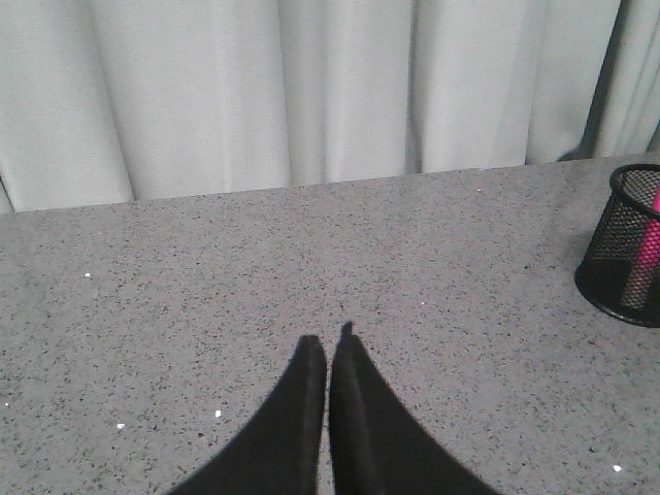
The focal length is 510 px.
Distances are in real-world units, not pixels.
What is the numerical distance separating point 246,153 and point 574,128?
16.29 inches

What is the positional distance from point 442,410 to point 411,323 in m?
0.076

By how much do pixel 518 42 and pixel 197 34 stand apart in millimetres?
302

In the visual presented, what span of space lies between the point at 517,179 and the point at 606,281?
0.656 ft

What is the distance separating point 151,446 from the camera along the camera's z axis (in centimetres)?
29.7

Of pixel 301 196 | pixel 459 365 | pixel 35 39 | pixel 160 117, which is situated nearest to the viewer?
pixel 459 365

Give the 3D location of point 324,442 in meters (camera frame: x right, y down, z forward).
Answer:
(-0.001, 0.040, 0.095)

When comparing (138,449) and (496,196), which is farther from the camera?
(496,196)

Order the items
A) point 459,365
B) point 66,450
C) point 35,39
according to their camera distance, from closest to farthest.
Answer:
1. point 66,450
2. point 459,365
3. point 35,39

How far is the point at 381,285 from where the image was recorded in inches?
16.48

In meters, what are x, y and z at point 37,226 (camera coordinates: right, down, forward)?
(-0.266, -0.001, 0.466)

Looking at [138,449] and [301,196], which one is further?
[301,196]

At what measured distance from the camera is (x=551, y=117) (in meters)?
0.619

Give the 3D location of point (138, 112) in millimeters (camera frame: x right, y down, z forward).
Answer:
(-182, -108, 484)

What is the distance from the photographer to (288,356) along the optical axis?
35.4 centimetres

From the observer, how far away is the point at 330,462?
103 millimetres

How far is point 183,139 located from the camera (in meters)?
0.500

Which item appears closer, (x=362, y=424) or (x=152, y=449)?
(x=362, y=424)

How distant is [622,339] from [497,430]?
134mm

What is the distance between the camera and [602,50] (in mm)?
577

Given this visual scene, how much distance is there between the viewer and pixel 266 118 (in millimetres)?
484

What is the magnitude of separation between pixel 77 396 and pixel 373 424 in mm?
305

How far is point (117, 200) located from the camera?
505 millimetres
